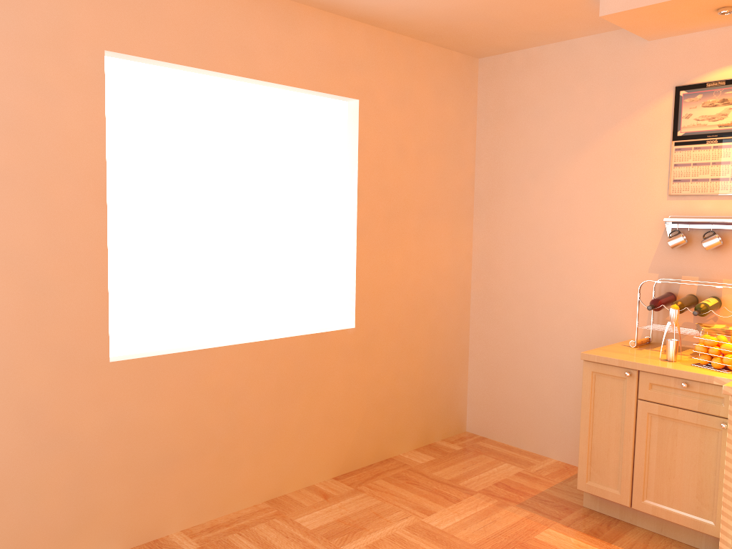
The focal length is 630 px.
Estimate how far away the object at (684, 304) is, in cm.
339.8
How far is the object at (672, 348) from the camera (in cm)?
317.8
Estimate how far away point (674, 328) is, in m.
3.137
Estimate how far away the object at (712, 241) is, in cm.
337.3
